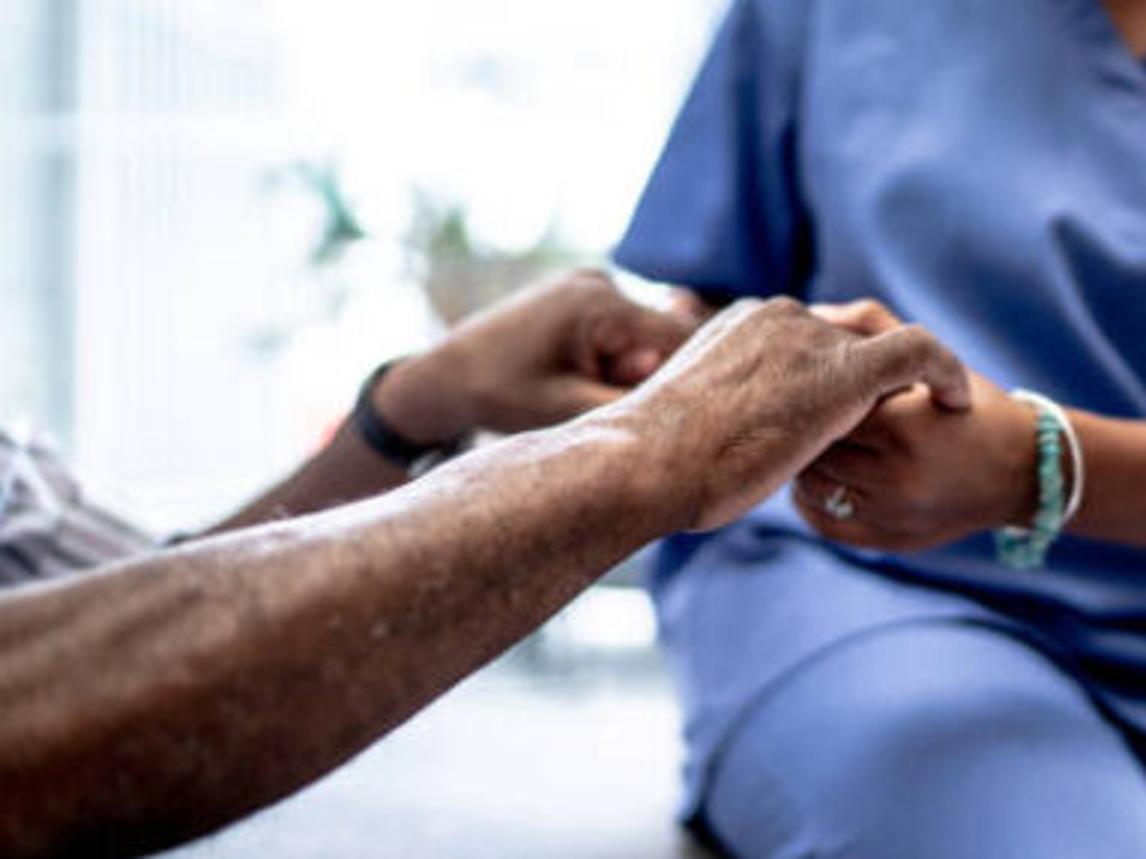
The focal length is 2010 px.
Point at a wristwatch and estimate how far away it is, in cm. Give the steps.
Position in the image: (390, 438)
Endpoints: (360, 387), (429, 465)
Span in the image = √((429 − 360)² + (465 − 387)²) = 104 px
Actual span ≈ 4.7 cm
Distance = focal length × actual span / span in the image = 2010 × 4.7 / 104 = 90.8 cm
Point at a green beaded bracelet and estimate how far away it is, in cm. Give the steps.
Position in the image: (1045, 489)
Endpoints: (1030, 570), (1060, 408)
Span in the image = √((1060 − 1030)² + (570 − 408)²) = 165 px
Actual span ≈ 7.2 cm
Distance = focal length × actual span / span in the image = 2010 × 7.2 / 165 = 87.7 cm
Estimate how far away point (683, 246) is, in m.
1.003
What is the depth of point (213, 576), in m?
0.578
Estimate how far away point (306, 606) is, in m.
0.582
